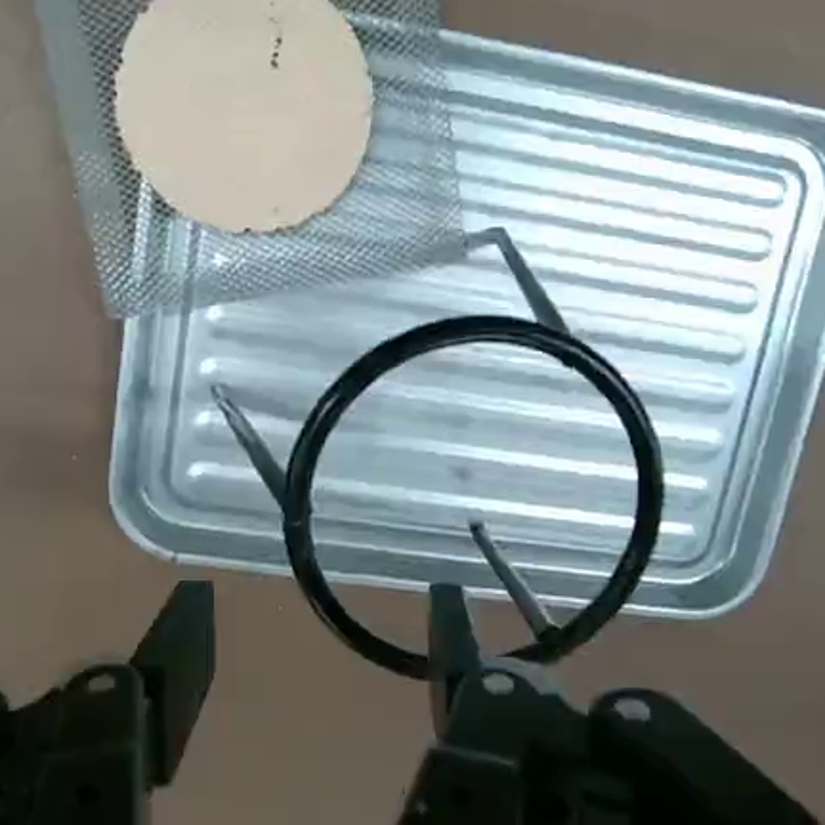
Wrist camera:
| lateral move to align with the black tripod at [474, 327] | 3.1 cm right |
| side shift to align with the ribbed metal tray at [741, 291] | 15.1 cm right |
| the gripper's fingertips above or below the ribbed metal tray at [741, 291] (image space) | below |
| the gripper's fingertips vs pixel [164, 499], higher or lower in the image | lower |
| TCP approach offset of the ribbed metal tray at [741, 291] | 13.9 cm |
